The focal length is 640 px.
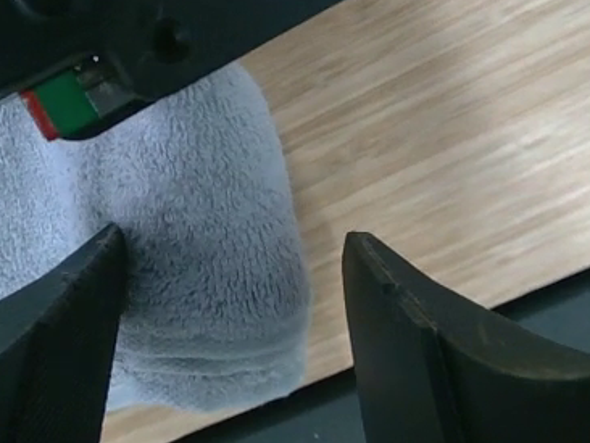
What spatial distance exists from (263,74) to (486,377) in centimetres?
11.7

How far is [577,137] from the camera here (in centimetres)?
16.4

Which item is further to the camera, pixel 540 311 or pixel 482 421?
pixel 540 311

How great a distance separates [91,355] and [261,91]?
0.280 feet

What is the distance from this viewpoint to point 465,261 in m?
0.17

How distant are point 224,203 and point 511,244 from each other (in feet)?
0.25

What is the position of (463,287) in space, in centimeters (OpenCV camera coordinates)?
(4.4, 1.7, 17.3)

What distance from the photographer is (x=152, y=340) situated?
0.16 meters

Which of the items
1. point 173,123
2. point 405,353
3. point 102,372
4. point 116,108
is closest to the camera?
point 116,108

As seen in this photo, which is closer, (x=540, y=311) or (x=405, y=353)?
(x=405, y=353)

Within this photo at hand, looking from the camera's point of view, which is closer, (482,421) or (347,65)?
(482,421)

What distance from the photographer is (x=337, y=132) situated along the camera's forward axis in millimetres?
169

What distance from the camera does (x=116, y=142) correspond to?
0.504ft

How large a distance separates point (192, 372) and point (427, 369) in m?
0.09

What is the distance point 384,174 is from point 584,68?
0.06 m

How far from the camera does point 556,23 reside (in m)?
0.16

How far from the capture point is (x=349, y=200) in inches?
6.76

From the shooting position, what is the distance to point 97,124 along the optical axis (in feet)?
0.20

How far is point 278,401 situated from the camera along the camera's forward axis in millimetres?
183

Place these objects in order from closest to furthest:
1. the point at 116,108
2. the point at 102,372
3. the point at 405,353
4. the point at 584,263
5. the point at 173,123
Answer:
the point at 116,108 < the point at 405,353 < the point at 102,372 < the point at 173,123 < the point at 584,263

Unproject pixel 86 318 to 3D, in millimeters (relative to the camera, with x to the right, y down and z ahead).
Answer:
(-37, 17, 110)

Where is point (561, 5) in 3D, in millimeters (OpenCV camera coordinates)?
(67, -55, 159)

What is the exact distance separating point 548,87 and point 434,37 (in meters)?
0.03
